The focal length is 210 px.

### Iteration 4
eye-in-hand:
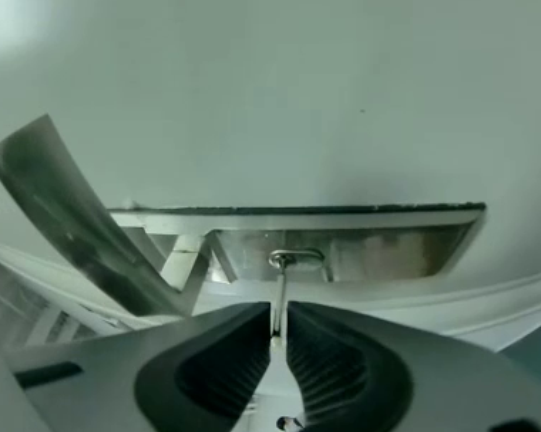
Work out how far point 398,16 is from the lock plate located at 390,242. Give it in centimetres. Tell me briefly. Around 12.2 cm, point to point.
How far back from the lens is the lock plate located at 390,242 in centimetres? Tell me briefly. 12.7 cm.
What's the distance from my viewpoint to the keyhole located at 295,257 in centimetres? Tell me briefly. About 14.5 cm.

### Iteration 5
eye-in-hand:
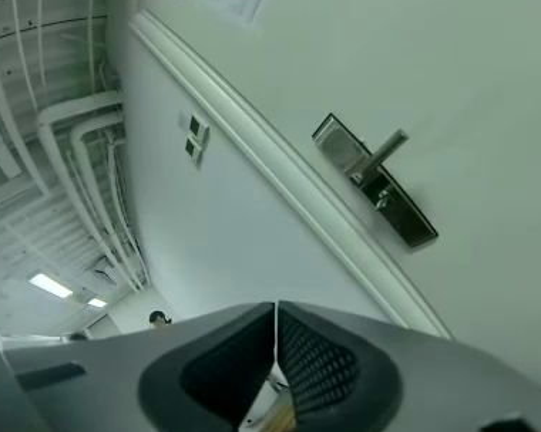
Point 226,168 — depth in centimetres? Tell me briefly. Somewhere near 71.5 cm.
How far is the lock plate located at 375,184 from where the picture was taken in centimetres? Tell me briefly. About 40.7 cm from the camera.
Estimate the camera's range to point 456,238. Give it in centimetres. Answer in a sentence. Point 456,238 sits about 35.6 cm away.
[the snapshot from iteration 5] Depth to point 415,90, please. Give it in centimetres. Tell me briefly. About 28.2 cm from the camera.
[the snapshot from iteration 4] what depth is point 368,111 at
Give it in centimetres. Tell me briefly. Estimated at 8.5 cm.
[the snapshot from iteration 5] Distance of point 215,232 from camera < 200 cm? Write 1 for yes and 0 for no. 1
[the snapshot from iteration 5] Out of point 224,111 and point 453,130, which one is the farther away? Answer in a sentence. Point 224,111 is farther.
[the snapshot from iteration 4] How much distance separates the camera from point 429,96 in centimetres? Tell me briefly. 7.4 cm or so.
